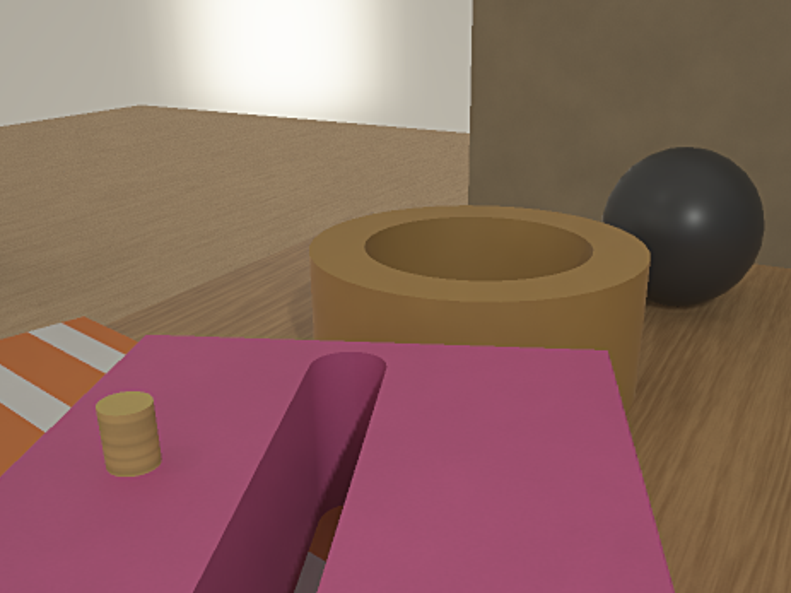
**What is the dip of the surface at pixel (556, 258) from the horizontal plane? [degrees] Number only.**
90

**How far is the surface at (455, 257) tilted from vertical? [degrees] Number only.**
0

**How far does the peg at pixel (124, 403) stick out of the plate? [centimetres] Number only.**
1.3

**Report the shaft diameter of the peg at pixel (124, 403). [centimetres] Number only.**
1.0

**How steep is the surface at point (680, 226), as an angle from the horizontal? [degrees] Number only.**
76

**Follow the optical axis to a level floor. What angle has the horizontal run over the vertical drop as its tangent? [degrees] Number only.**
71

